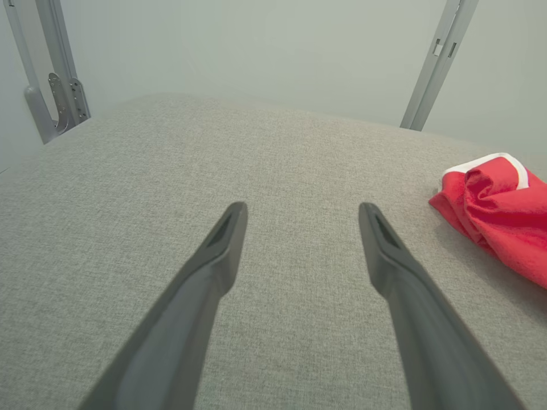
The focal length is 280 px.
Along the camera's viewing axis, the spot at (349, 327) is 187mm out.
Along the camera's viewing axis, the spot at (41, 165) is 274mm out.
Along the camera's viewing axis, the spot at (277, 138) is 360mm out.
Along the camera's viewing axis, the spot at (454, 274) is 222mm out.
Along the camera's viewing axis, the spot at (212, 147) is 327mm out.
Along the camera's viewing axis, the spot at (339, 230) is 246mm out.
